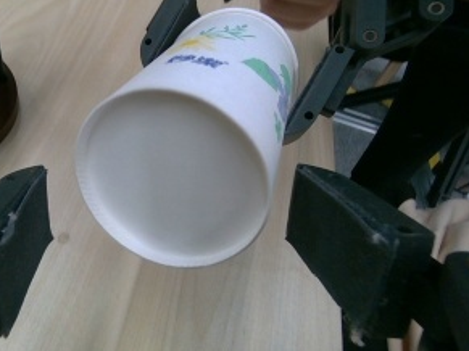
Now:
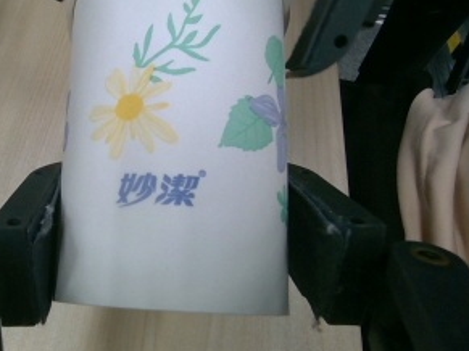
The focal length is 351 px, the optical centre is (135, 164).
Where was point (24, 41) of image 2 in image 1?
[80, 107]
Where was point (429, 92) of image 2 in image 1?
[412, 203]
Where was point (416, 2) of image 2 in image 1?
[402, 124]
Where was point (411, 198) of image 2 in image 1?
hidden
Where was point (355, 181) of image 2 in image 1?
hidden
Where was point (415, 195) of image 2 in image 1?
hidden
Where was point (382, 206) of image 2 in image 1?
hidden
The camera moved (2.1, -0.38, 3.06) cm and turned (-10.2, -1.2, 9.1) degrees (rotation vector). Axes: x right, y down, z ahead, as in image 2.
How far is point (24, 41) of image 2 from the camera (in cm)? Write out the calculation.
Same point in image 1: (80, 107)
Lens distortion: small
With the camera's turn undone = (80, 107) rotated by (10.2, 1.2, -9.1) degrees = (72, 50)
Shift in x = 72 - 24 = 48 px
Pixels from centre = 72 - 135 = -63 px
Depth = (focal length * move right - pixels from centre * move ahead) / shift = (351 * 2.1 - (-63) * 3.06) / 48 = (737.1 - (-192.78)) / 48 = 929.88 / 48 = 19.4 cm
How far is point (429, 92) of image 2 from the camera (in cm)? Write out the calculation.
Same point in image 1: (412, 203)
Lens distortion: small
With the camera's turn undone = (412, 203) rotated by (10.2, 1.2, -9.1) degrees = (424, 95)
Shift in x = 424 - 429 = -5 px, too small to triangulate
Estimated depth ≈ 25.4 cm
